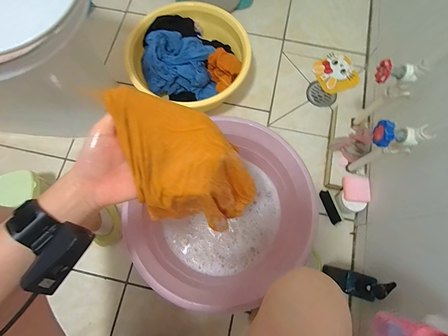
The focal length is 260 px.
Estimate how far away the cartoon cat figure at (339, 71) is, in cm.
92.5
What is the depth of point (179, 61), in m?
0.733
